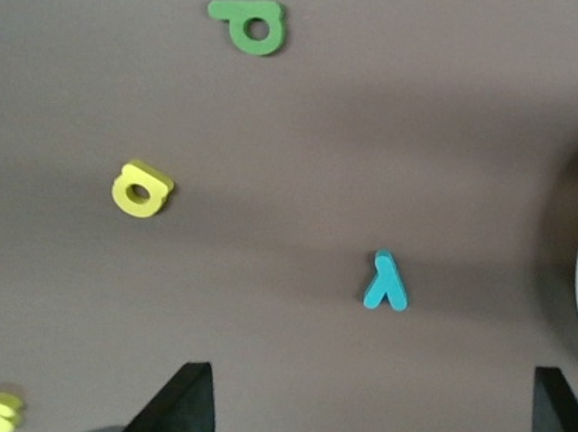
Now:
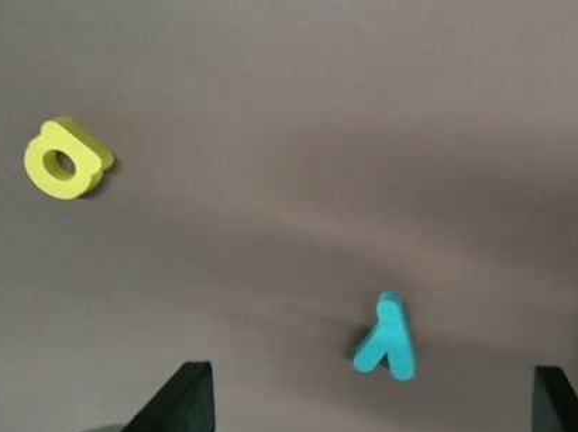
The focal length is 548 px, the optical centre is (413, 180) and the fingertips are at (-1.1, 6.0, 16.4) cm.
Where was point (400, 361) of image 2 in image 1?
[396, 297]
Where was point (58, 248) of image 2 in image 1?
[142, 252]
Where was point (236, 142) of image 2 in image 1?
[258, 161]
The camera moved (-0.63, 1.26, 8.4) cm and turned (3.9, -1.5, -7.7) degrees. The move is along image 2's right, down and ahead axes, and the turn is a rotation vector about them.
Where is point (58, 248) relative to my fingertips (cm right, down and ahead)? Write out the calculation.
In image 1: (142, 252)
Lens distortion: small
With the camera's turn undone = (142, 252) rotated by (-3.9, 1.5, 7.7) degrees = (148, 253)
Parallax in x = 148 - 58 = 90 px
Pixels from centre = 148 - 413 = -265 px
Depth = (focal length * move right - pixels from centre * move ahead) / parallax = (548 * (-0.63) - (-265) * 8.4) / 90 = (-345.24 - (-2226)) / 90 = 1880.76 / 90 = 20.9 cm
Right of the camera ≈ -13.7 cm
Down from the camera ≈ 2.6 cm
Offset = (right, down, depth) - fingertips = (-13.7, 2.6, 20.9) - (-1.1, 6.0, 16.4) = (-12.6, -3.4, 4.5) cm
Between the fingers? no
